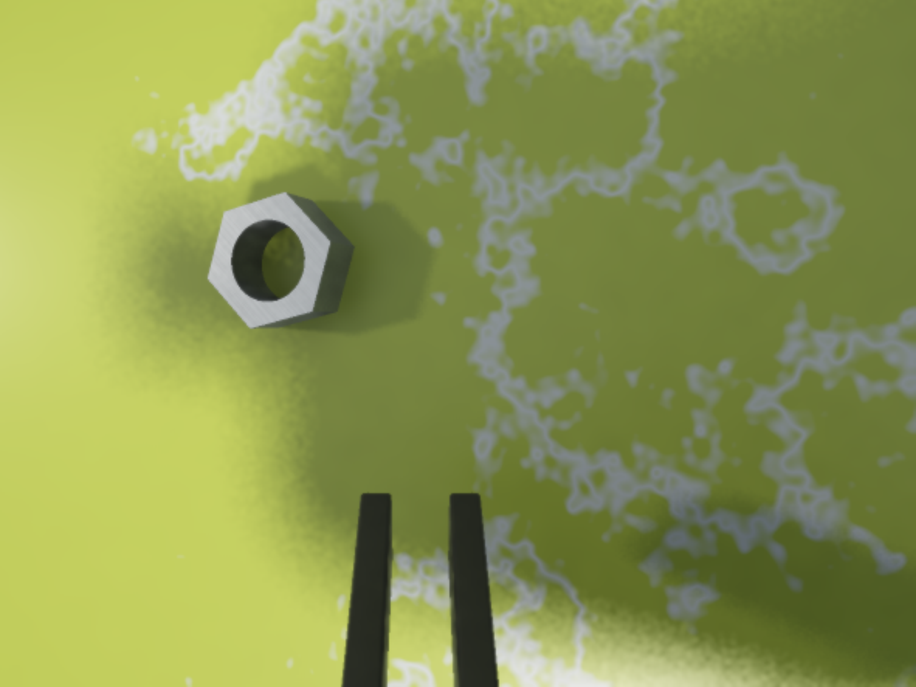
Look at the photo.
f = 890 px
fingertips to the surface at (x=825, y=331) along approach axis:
0.013 m
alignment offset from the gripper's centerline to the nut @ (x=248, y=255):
Left: 0.024 m and up: 0.018 m
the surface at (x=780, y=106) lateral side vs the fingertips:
Right
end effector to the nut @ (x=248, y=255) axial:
0.035 m
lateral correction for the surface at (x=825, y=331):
Right
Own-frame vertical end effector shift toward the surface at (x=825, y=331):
Up
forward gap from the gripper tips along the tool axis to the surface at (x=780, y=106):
0.026 m
